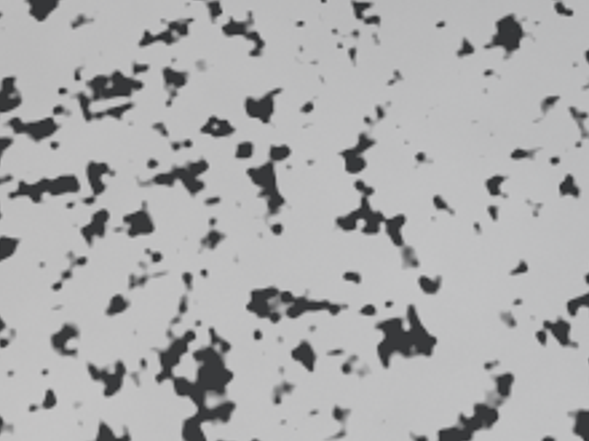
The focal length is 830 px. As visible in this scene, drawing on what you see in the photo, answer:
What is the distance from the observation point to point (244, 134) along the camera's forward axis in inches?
8.15

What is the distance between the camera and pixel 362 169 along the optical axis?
20.2 cm

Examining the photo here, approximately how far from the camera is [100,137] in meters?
0.209

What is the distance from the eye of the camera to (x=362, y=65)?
0.210m

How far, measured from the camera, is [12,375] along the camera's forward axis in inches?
7.64

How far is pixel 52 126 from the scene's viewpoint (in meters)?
0.211

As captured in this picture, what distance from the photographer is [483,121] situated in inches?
8.03

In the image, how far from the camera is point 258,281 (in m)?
0.196
